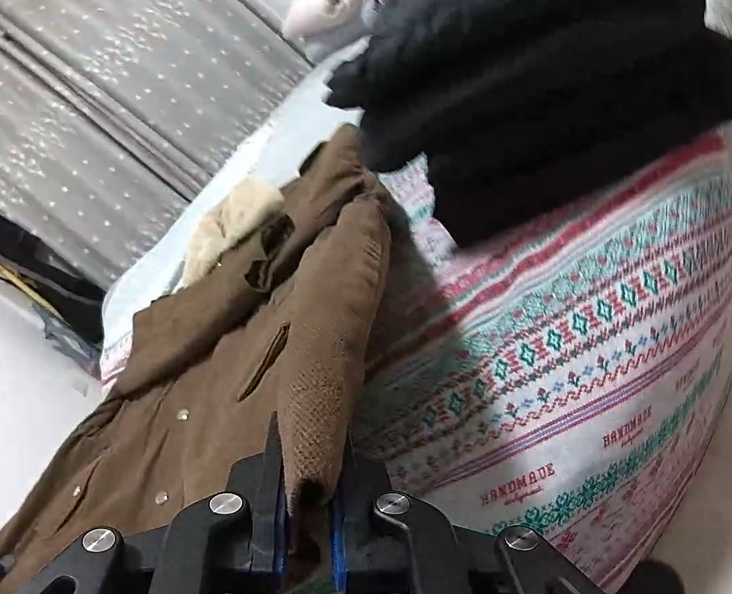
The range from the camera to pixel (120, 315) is 105.6 cm.
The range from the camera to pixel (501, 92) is 22.9 cm.
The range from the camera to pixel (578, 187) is 26.8 cm.
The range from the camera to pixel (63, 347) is 198.7 cm.
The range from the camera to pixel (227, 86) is 244.5 cm.
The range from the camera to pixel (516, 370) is 22.6 cm.
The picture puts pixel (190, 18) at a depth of 217.5 cm.
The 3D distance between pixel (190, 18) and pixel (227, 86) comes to 60.6 cm.
